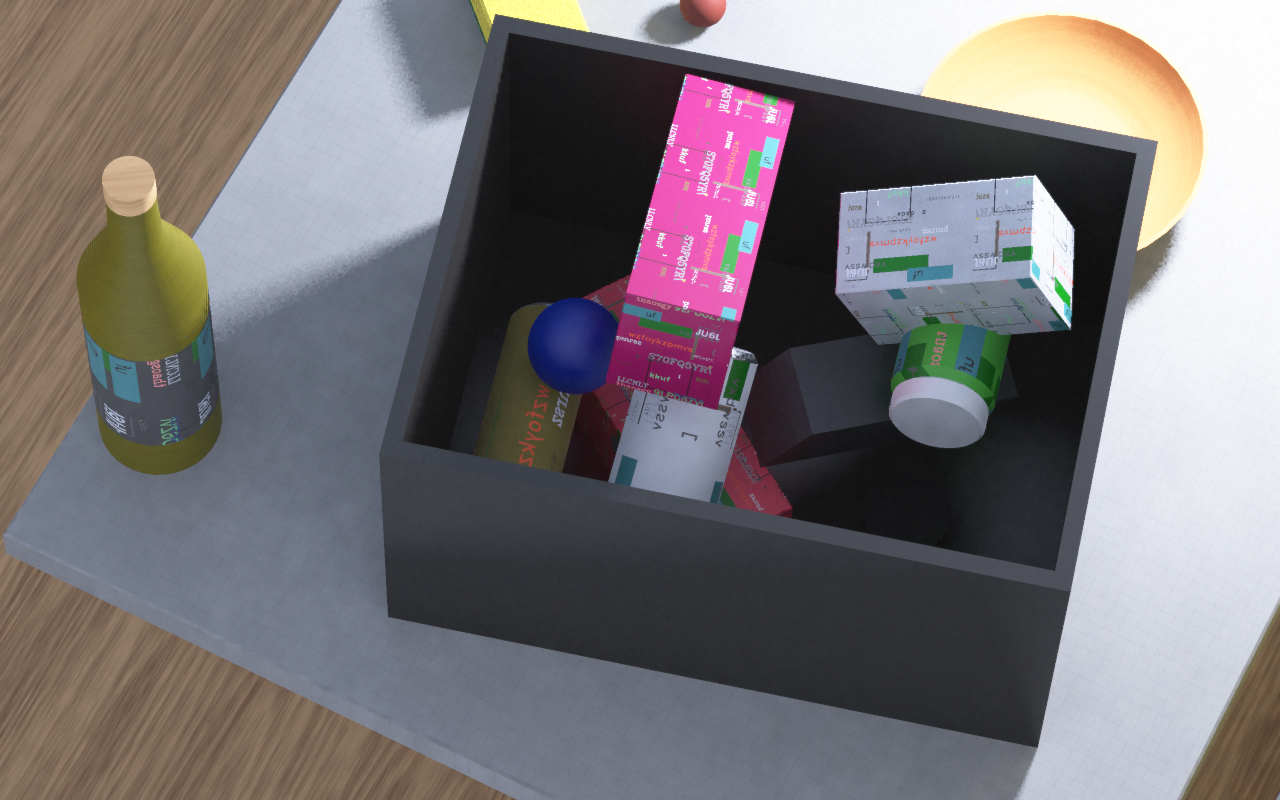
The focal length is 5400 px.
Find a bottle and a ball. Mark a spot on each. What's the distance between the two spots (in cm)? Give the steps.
Bottle: at (148, 330), depth: about 314.6 cm
Ball: at (572, 345), depth: about 315.8 cm
Difference in the image plane: about 24.7 cm
Depth difference = 315.8 - 314.6 = 1.2 cm
Distance = sqrt(difference in the image plane^2 + depth difference^2) = sqrt(24.7^2 + 1.2^2) = 24.7 cm
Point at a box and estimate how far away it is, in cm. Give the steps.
Pixel: (956, 258)
Opposite edges: (837, 269), (1073, 251)
Size in the image = sqrt((1073 - 837)^2 + (269 - 251)^2) = 237 px
Real size: about 14.2 cm
Depth = focal length * real size / size in the image = 5400 * 14.2 / 237 = 323.5 cm
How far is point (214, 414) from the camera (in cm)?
329.4
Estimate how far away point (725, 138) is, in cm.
316.4
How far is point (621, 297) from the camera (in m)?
3.290
